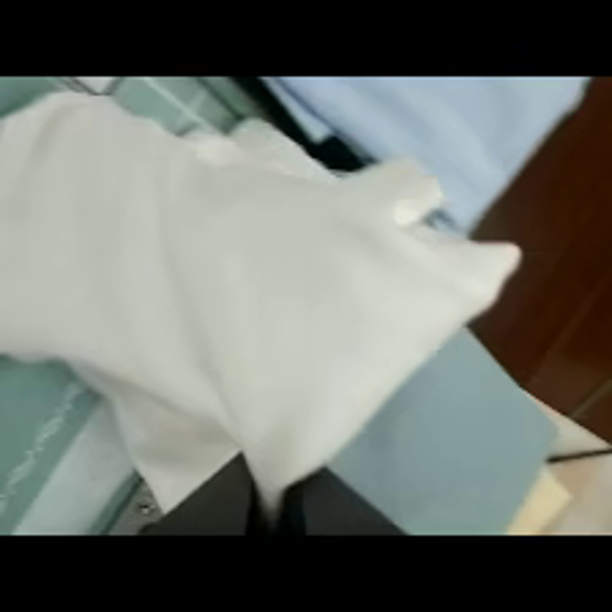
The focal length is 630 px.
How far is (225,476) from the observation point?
0.166 m

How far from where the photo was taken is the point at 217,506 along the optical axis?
0.145 m

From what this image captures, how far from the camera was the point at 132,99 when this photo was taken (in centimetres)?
42.7

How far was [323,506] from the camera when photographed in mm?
147
